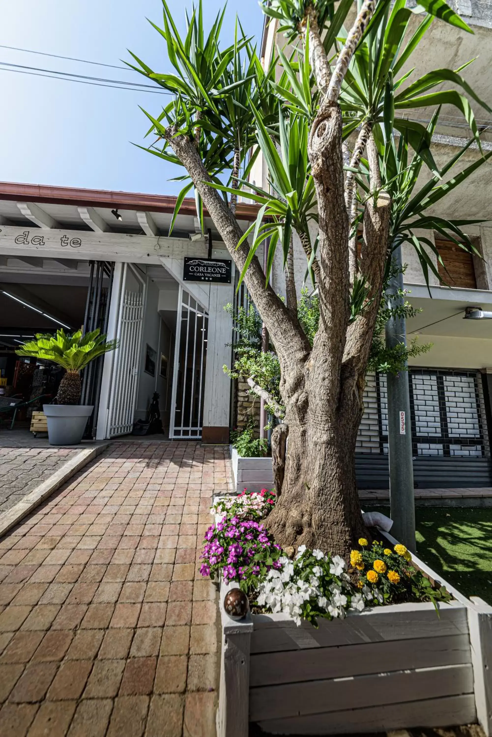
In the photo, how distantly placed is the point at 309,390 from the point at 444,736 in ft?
5.48

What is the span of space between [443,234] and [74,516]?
356 centimetres

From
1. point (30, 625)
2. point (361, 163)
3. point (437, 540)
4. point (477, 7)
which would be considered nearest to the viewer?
point (30, 625)

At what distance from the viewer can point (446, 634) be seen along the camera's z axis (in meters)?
1.48

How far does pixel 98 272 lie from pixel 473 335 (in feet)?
22.4

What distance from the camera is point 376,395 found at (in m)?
5.49

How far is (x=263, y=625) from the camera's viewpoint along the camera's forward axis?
137cm

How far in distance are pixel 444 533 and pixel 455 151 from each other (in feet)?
16.6

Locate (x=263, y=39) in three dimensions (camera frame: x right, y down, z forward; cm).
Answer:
(35, -656, 631)

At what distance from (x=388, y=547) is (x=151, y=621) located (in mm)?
1492

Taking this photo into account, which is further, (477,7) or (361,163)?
(477,7)

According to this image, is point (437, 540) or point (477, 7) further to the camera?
point (477, 7)

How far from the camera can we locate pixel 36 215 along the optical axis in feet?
16.6

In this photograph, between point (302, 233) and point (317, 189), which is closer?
point (317, 189)

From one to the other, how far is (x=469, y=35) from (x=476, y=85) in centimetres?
73

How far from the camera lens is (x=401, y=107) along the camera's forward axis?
182cm

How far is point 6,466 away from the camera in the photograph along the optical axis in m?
3.59

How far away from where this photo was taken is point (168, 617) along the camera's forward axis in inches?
71.5

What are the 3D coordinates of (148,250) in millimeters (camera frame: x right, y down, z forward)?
(-1684, -2036, 5457)

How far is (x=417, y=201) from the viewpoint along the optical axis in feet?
6.97

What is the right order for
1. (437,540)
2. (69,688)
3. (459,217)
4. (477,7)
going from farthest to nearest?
(459,217)
(477,7)
(437,540)
(69,688)

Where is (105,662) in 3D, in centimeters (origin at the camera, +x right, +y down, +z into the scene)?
(-68, 143, 153)

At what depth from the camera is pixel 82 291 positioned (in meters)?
8.32
